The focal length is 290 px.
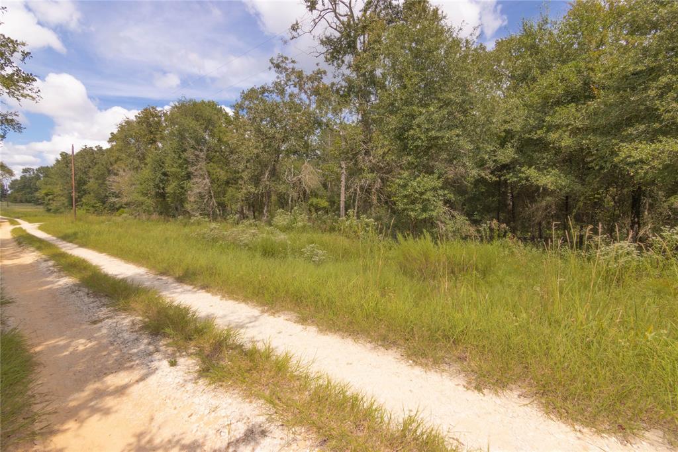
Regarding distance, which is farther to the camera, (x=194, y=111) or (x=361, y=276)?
(x=194, y=111)

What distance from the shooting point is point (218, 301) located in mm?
5035

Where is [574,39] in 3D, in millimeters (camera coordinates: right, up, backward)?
(9896, 7836, -12055)

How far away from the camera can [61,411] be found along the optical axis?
8.20 feet

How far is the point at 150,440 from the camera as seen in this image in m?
2.19

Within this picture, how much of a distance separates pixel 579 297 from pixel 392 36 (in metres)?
11.2

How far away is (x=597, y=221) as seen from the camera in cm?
1555

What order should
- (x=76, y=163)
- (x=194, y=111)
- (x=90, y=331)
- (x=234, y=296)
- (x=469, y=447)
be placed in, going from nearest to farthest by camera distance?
(x=469, y=447)
(x=90, y=331)
(x=234, y=296)
(x=194, y=111)
(x=76, y=163)

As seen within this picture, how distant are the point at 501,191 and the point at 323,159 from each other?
11737mm

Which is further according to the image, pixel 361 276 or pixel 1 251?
pixel 1 251

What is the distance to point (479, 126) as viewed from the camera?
10.8 m

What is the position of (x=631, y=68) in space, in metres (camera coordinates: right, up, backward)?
(8.77, 4.71, -8.59)

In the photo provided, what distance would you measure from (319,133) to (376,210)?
6.15 m

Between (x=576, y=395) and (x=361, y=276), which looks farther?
(x=361, y=276)

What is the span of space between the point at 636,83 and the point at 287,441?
13.0m

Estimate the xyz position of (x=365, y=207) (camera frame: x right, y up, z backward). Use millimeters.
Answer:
(1675, 1137, -17906)

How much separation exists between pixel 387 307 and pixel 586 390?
205cm

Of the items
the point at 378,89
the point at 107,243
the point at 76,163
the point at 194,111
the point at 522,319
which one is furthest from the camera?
the point at 76,163

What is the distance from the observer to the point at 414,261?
5.85 meters

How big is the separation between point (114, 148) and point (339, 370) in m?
52.1

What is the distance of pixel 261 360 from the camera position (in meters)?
2.96

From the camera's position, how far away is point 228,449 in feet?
6.79

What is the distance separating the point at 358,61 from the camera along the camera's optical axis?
14500 mm
